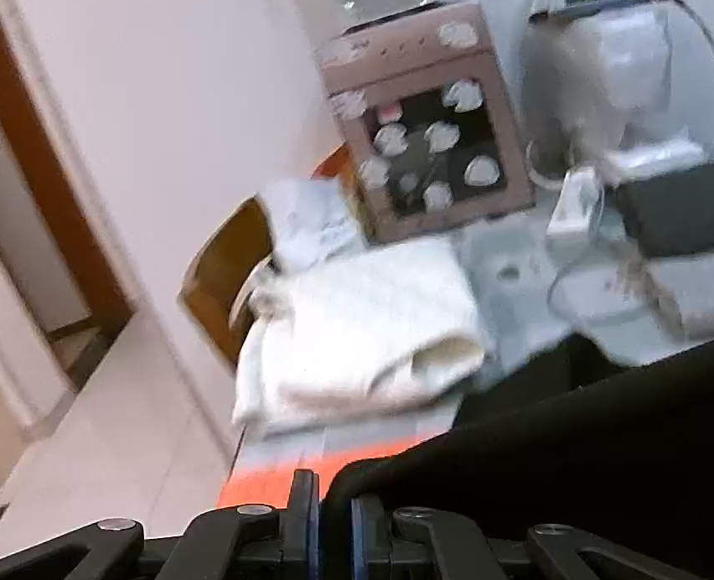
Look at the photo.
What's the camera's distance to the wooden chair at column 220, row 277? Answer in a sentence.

I'd estimate 920 mm.

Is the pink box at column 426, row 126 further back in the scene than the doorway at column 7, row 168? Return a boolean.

False

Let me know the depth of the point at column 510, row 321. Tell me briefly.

Around 718 mm.

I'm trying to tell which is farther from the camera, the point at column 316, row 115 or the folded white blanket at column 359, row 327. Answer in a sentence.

That's the point at column 316, row 115.

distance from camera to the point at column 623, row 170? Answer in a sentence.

The camera is 817 mm from the point at column 623, row 170.

